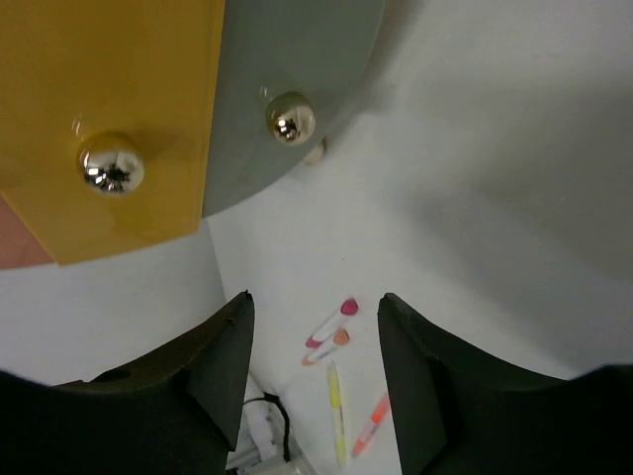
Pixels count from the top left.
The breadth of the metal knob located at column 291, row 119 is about 2.0 centimetres.
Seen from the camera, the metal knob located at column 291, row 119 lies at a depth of 16.9 centimetres.
